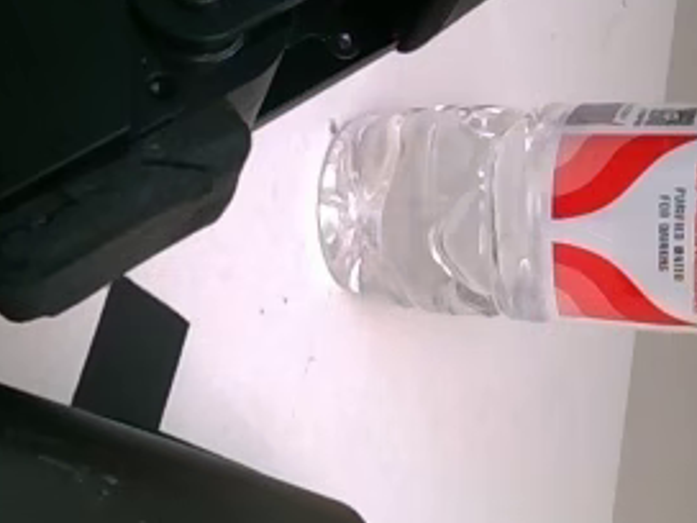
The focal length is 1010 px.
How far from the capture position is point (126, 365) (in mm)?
197

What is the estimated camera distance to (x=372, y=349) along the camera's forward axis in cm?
30.2

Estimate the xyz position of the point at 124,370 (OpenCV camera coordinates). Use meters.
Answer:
(-0.044, 0.021, 0.196)

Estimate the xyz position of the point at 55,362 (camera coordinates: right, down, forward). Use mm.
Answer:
(-52, 18, 177)

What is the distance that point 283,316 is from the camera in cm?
25.1

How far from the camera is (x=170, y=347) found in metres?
0.209

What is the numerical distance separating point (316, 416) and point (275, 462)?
2.3 centimetres

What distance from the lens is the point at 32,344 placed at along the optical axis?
0.172m

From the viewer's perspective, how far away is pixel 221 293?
22.4cm

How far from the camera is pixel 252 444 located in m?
0.241

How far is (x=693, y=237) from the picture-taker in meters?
0.224

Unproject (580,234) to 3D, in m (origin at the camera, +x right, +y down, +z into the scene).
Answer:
(0.053, -0.006, 0.235)

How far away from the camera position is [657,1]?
0.762 metres
